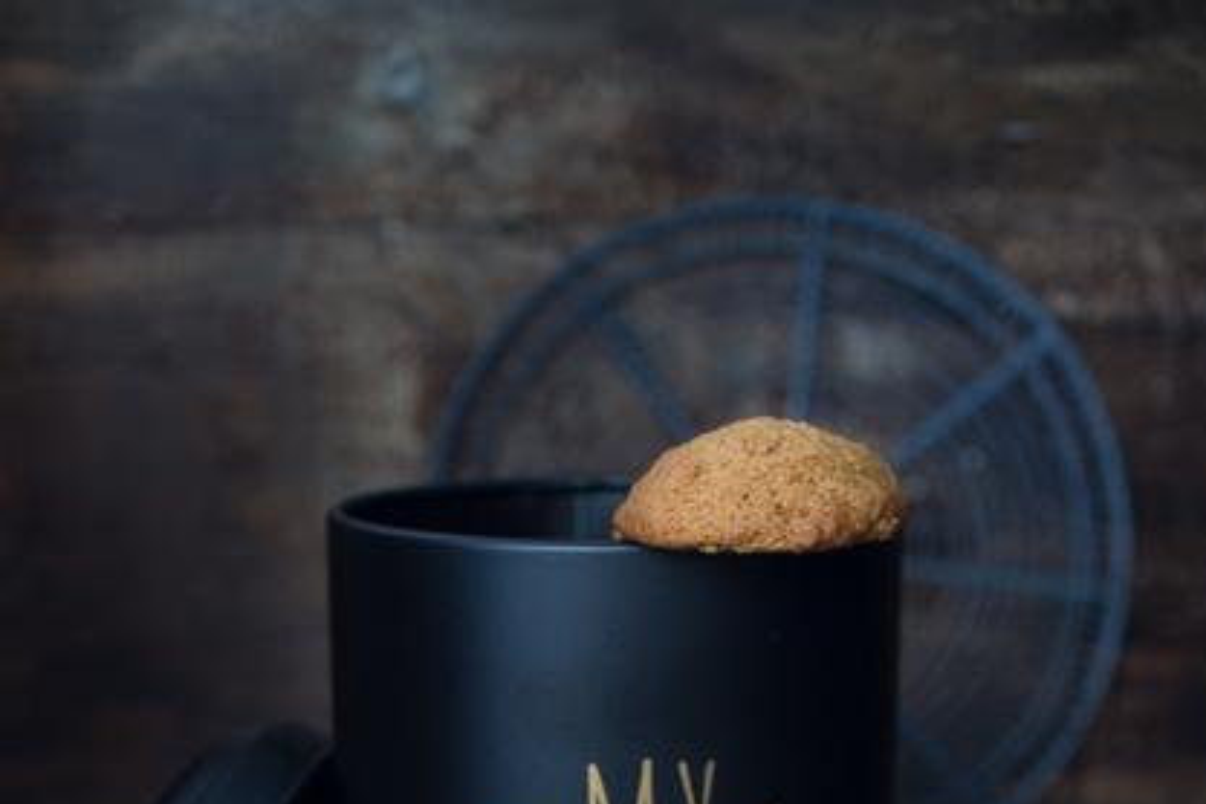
Which one is less deep in the scene, the cookie on top of tin at pixel (764, 493) or the round wire rack?
a) the cookie on top of tin
b) the round wire rack
-> a) the cookie on top of tin
From the image, estimate how long the cookie on top of tin at pixel (764, 493) really is.
a) 5.1cm
b) 10.0cm
-> a) 5.1cm
The round wire rack length?
a) 34.3cm
b) 16.9cm
-> b) 16.9cm
If I drew a straight line from the cookie on top of tin at pixel (764, 493) to the round wire rack at pixel (886, 388), how long would it be?
a) 14.2cm
b) 107.7cm
c) 27.9cm
d) 54.8cm
-> c) 27.9cm
